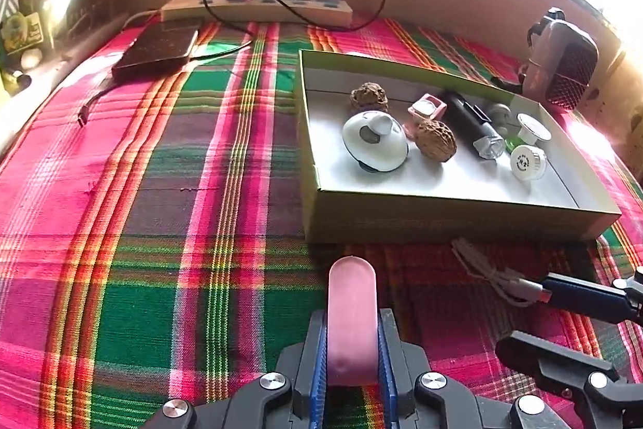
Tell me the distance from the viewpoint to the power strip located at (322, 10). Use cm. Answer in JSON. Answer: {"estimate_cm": 33}
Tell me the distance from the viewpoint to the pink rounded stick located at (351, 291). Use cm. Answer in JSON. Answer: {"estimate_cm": 11}
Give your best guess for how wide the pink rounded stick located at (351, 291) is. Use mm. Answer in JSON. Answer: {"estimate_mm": 17}
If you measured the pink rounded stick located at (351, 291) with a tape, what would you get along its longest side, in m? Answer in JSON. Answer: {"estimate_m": 0.05}
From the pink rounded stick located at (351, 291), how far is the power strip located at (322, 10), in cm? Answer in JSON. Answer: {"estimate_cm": 38}
